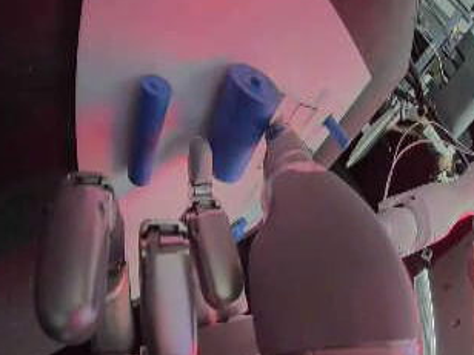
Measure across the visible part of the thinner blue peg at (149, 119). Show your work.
Actual size ≈ 4.9 cm
Opposite edges: (142, 185), (155, 76)
Size in the image = √((155 - 142)² + (185 - 76)²) = 110 px
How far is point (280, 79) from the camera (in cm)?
15.2
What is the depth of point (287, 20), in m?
0.110
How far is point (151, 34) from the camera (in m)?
0.069
